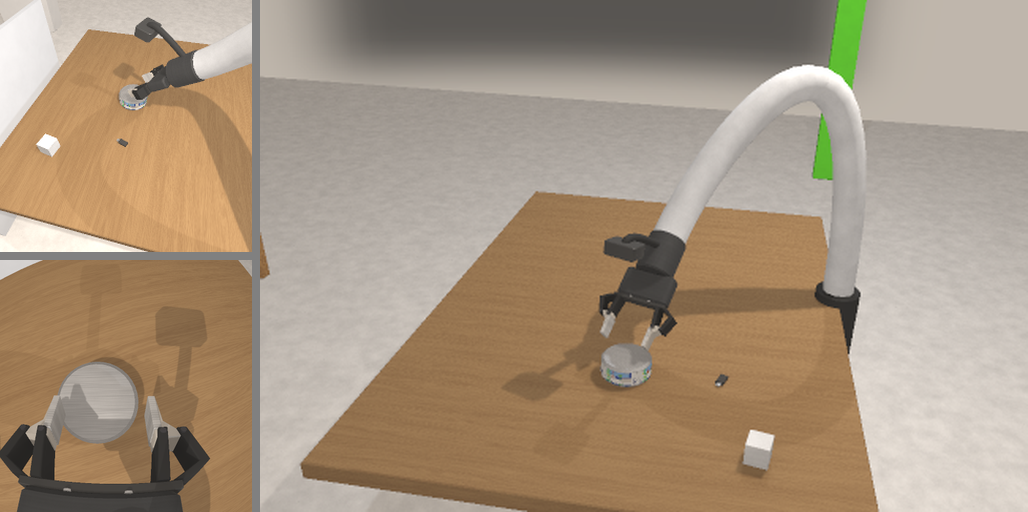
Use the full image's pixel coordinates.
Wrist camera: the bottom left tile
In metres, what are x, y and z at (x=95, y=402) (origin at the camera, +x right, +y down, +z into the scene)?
(-0.030, 0.017, 0.169)

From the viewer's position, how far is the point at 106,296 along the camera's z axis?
23.3 centimetres

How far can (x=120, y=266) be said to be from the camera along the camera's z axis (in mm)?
247

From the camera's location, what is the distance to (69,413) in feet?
0.544

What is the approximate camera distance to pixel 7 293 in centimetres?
22.9

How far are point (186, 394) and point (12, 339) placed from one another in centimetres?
25.8

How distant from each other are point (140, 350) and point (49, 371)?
0.396 feet

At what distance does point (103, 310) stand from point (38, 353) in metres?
0.108

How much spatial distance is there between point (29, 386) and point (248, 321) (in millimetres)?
367

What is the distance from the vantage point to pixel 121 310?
22.9 centimetres

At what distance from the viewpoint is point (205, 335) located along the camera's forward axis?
23.0 centimetres

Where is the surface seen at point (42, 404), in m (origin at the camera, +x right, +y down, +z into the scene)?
(-0.105, 0.024, 0.200)

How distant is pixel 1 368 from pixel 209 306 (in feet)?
1.095

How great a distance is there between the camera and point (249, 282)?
0.267 m

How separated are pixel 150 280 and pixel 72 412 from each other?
231 mm

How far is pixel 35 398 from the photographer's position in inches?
7.90

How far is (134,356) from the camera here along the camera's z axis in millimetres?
217

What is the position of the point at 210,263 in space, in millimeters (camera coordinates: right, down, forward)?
(178, -253, 267)
